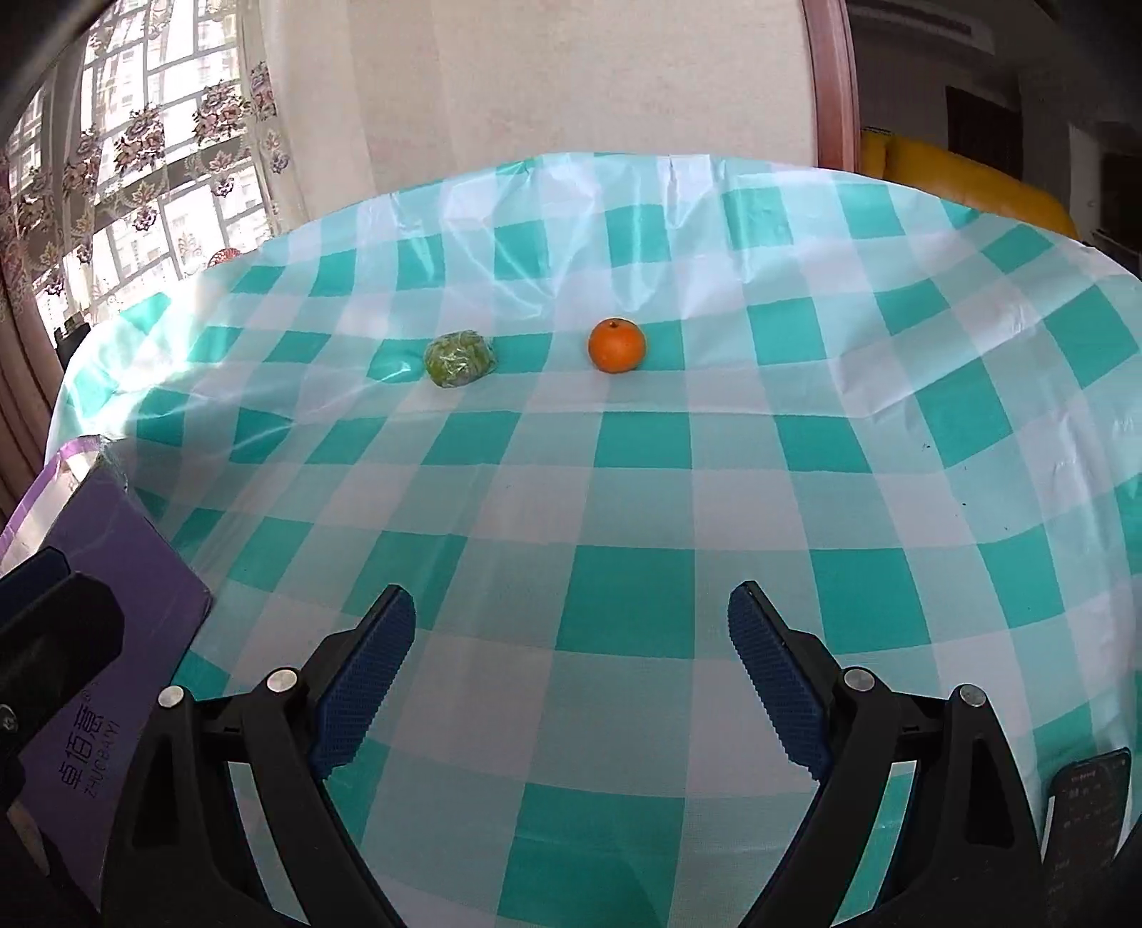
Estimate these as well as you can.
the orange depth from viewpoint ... 31.3 centimetres.
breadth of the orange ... 4.3 centimetres.
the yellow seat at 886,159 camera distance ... 78.4 centimetres.
